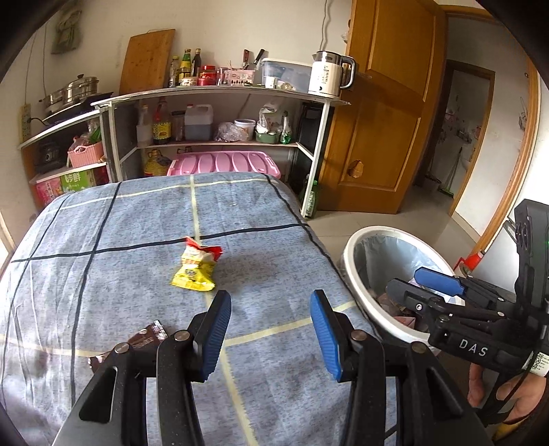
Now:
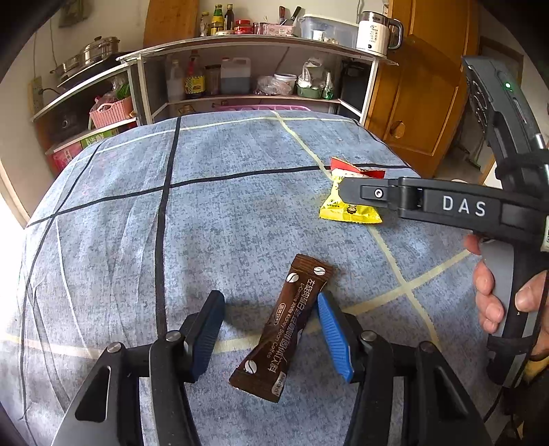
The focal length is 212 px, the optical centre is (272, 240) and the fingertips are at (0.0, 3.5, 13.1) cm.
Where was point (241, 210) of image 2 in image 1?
[124, 276]
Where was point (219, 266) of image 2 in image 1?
[104, 311]
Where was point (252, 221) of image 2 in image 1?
[128, 284]
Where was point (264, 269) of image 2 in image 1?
[125, 316]
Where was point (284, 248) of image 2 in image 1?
[139, 304]
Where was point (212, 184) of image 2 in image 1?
[117, 253]
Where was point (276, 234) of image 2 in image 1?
[138, 295]
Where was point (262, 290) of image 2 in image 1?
[120, 328]
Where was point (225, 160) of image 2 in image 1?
[132, 232]
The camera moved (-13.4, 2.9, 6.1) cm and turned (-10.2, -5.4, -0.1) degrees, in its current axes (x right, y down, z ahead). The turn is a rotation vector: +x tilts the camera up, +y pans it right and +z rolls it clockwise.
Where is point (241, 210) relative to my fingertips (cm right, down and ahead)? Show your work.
Match in image 1: (124, 276)
Lens distortion: too large to triangulate
Depth by eye ≈ 17.0 cm
Right of the camera = (x − centre x) × depth / focal length = (241 − 272) × 17.0 / 212 = -2.5 cm
Down from the camera = (y − centre y) × depth / focal length = (210 − 240) × 17.0 / 212 = -2.4 cm
Offset = (right, down, depth) − fingertips = (-2.5, -2.4, 17.0) − (0.0, 3.5, 13.1) = (-2.5, -5.9, 3.9) cm
Between the fingers? no
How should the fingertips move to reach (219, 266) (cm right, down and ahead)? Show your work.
Match in image 1: (104, 311)
Lens distortion: too large to triangulate
Depth by eye ≈ 13.6 cm
Right of the camera = (x − centre x) × depth / focal length = (219 − 272) × 13.6 / 212 = -3.4 cm
Down from the camera = (y − centre y) × depth / focal length = (266 − 240) × 13.6 / 212 = 1.7 cm
Offset = (right, down, depth) − fingertips = (-3.4, 1.7, 13.6) − (0.0, 3.5, 13.1) = (-3.4, -1.8, 0.5) cm
Between the fingers? maybe
